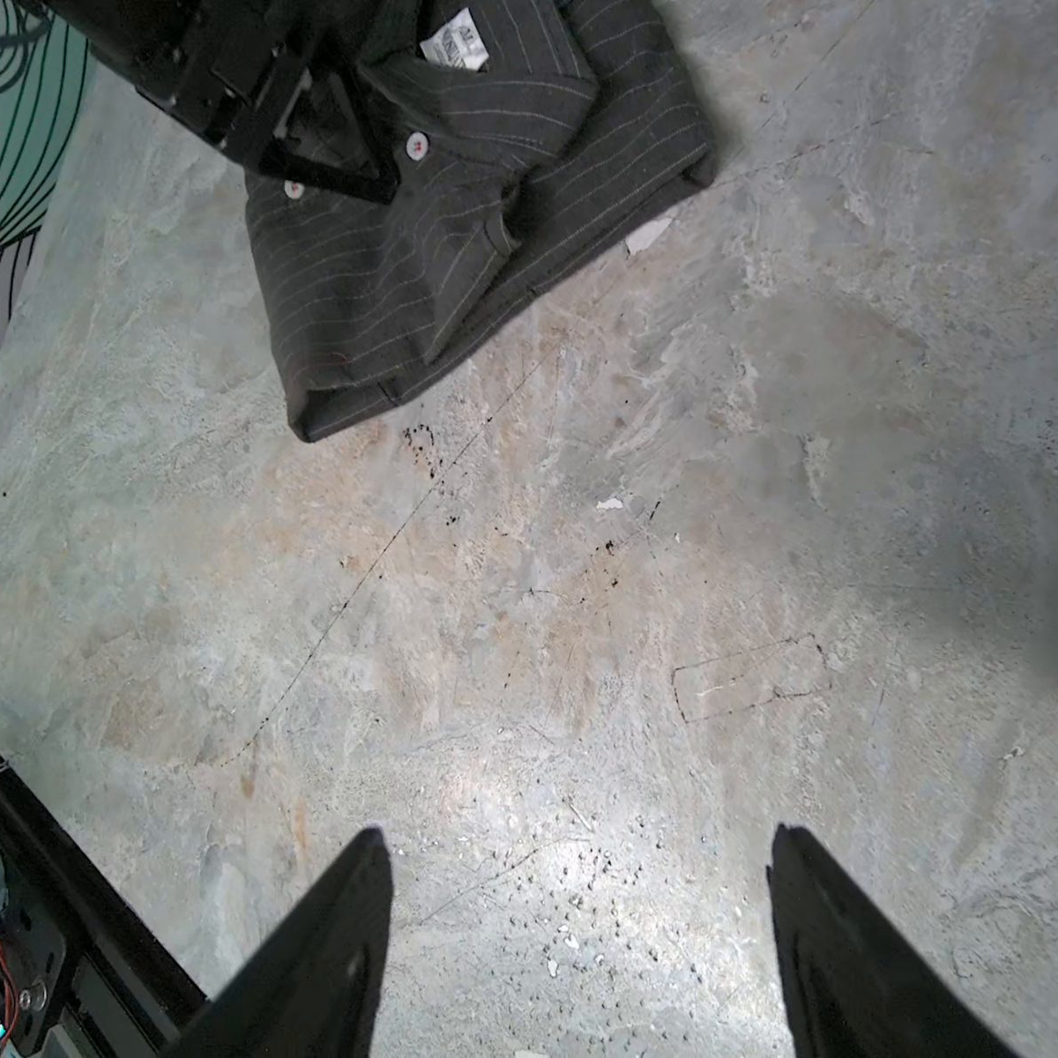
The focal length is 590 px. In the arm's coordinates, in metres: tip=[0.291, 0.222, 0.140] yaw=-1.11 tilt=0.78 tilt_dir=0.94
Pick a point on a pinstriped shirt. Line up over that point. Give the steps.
Pinstriped shirt: pixel (567, 137)
Spot straight below the gripper: (723, 747)
Offset right in the image ≈ -0.049 m
Offset up in the image ≈ 0.238 m
Image right, in the arm's axes = (cos(yaw), sin(yaw)) = (cos(-1.11), sin(-1.11)) = (0.445, -0.896)
Image up, in the arm's axes = (-sin(yaw), cos(yaw)) = (0.896, 0.445)
Move = offset right × image right + offset up × image up = -0.049 × (0.445, -0.896) + 0.238 × (0.896, 0.445) = (0.191, 0.150) m
New position = tip + move = (0.291, 0.222) + (0.191, 0.150) = (0.482, 0.372) m
Length of the move = √(0.191² + 0.150²) = 0.243 m
Lined up already (within 0.02 m)? 0.243 ≥ 0.02, so no
